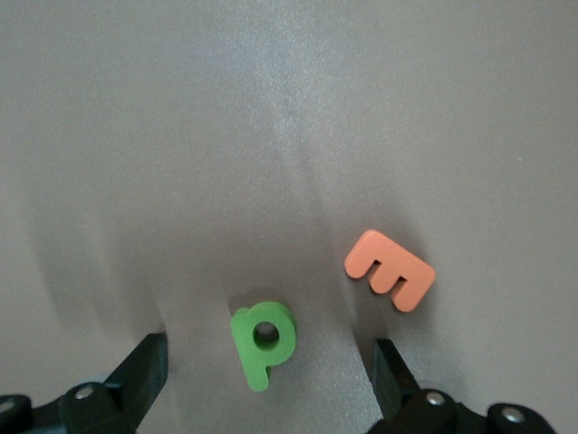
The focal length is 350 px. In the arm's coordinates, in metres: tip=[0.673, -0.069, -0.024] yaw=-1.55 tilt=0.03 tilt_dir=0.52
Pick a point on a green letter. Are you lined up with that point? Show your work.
Green letter: pixel (263, 341)
Where the gripper would land: (269, 353)
Offset right in the picture ~ -0.002 m
Offset up in the picture ~ 0.014 m
Picture right, in the arm's axes = (cos(yaw), sin(yaw)) = (cos(-1.55), sin(-1.55)) = (0.021, -1.000)
Picture up, in the arm's axes = (-sin(yaw), cos(yaw)) = (1.000, 0.021)
Move = offset right * picture right + offset up * picture up = -0.002 * (0.021, -1.000) + 0.014 * (1.000, 0.021) = (0.014, 0.002) m
New position = tip + move = (0.673, -0.069) + (0.014, 0.002) = (0.687, -0.067) m
Distance to move = sqrt(0.014**2 + 0.002**2) = 0.014 m
Lined up (within 0.02 m)? 0.014 < 0.02, so yes
